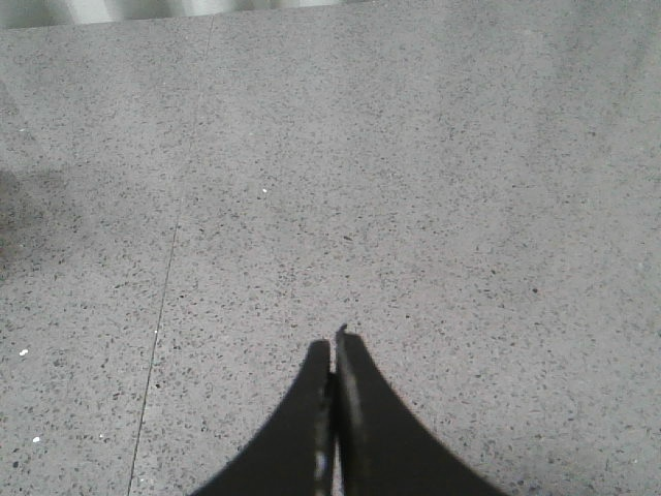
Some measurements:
What's the depth of the point at (157,187) in this frame? A rough figure will do. -> About 40 centimetres
How much distance separates the camera from the point at (607,204)? A rough figure will do. -> About 38 centimetres
Give me the range from the camera to the point at (635,471). A rough figure will do. -> About 25 centimetres
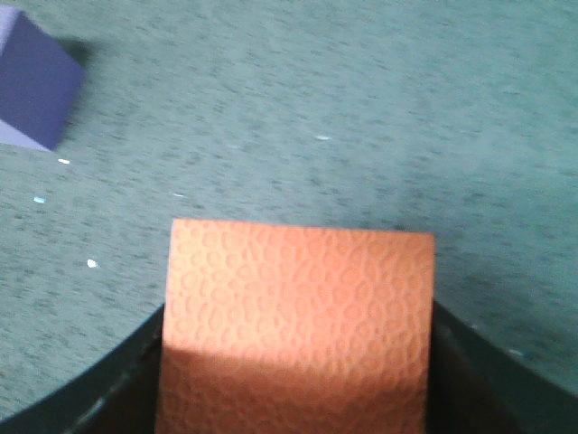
What's the depth of the point at (387,387) in this frame? A rough figure will do. -> About 7 centimetres
How much distance separates the camera from the point at (84,28)? A rough figure will do. -> About 31 centimetres
Give me the range from the camera to the point at (83,64). A rough figure will do. -> About 30 centimetres
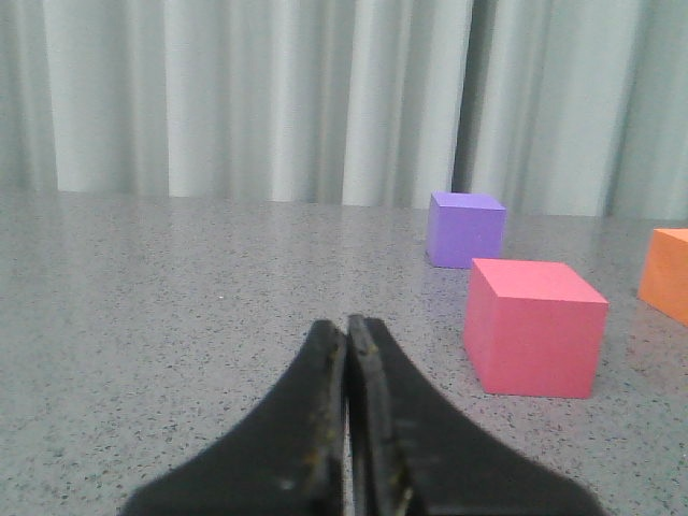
What's the depth of the point at (583,340) in this frame? A rough figure will do. -> About 29 centimetres
How much distance separates the camera from the point at (281,40)? A rough figure will do. -> About 66 centimetres
Give me the range from the camera to the point at (433,188). A rough figure will do. -> About 72 centimetres
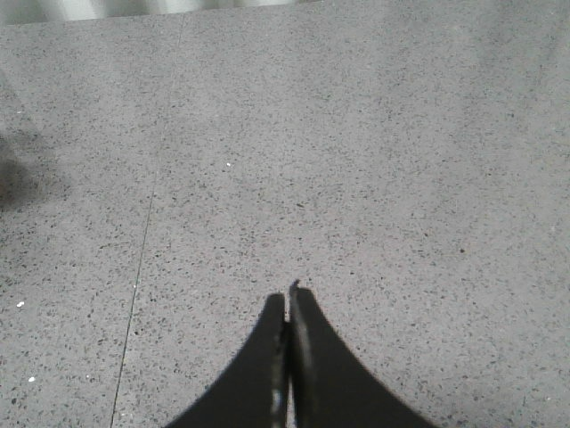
What's the depth of the point at (16,133) in this frame? A rough figure will do. -> About 44 centimetres
How much distance separates the camera from the point at (147,78)? A rough figure will do. -> About 50 centimetres
Give me the range from the camera to the point at (37,333). A rough figure will do. -> About 30 centimetres
